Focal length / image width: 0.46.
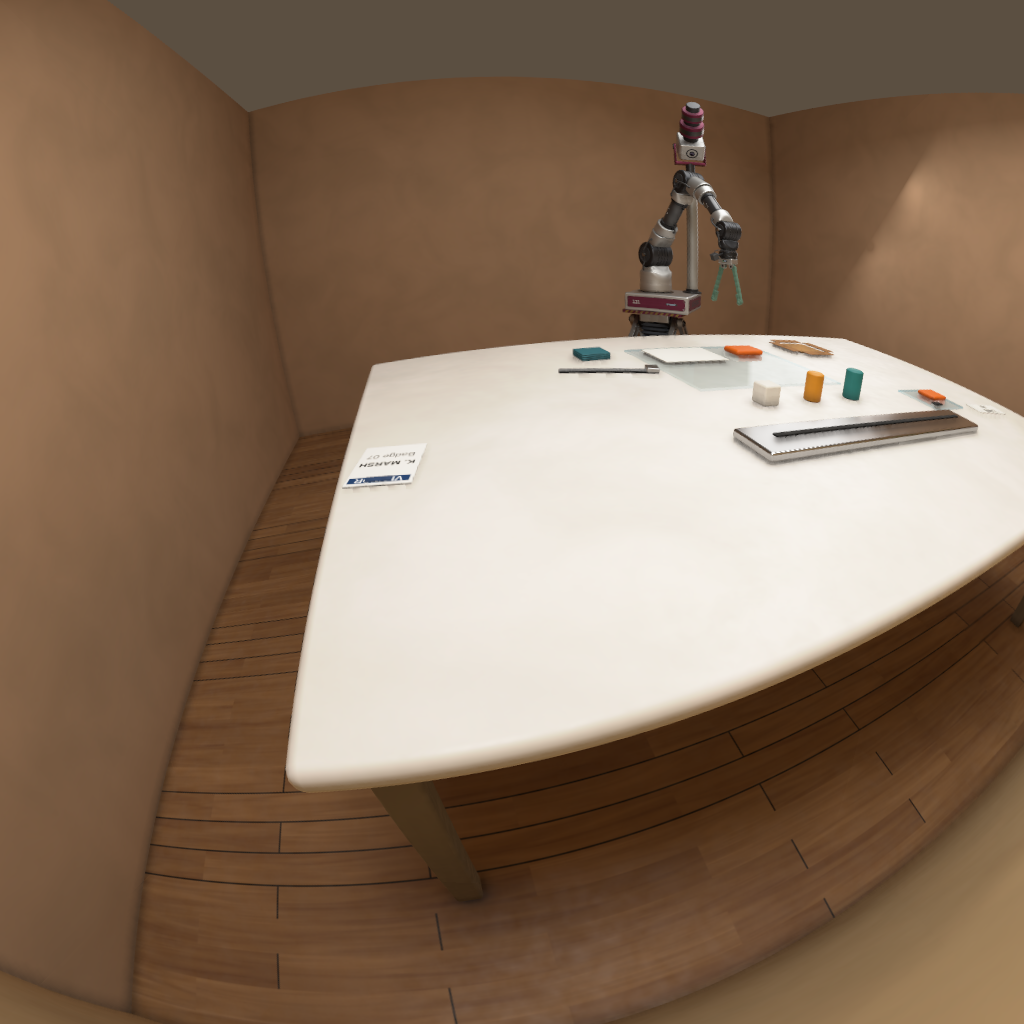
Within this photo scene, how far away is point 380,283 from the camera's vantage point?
2849mm

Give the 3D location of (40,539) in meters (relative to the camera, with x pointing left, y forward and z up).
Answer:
(1.110, 0.719, -0.065)

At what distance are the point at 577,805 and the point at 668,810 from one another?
221mm

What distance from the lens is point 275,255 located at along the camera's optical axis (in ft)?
8.44

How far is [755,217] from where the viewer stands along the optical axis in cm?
302.6

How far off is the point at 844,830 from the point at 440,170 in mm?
3727

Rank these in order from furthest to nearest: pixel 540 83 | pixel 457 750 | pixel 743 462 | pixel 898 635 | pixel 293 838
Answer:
pixel 540 83, pixel 898 635, pixel 293 838, pixel 743 462, pixel 457 750

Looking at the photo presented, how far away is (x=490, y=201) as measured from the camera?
2.71 m

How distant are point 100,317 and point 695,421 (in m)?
1.70

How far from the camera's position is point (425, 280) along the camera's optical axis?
290.5cm

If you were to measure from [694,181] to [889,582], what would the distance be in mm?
1644

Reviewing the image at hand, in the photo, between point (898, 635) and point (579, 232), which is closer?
point (898, 635)

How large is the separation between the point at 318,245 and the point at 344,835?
125.57 inches

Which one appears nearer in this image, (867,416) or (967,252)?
(867,416)

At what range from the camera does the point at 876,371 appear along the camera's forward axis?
4.667 ft

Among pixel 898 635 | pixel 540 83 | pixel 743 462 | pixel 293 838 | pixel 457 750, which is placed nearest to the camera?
pixel 457 750

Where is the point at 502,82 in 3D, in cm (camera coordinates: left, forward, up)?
(6.4, 225.5, 288.2)

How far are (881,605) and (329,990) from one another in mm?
1212

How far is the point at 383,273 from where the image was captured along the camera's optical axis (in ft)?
9.25

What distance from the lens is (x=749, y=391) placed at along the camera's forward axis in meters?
1.15

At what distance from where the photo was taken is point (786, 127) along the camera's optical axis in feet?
8.00

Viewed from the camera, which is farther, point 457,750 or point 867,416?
point 867,416

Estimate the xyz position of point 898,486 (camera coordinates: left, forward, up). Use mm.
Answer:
(-727, 683, 48)
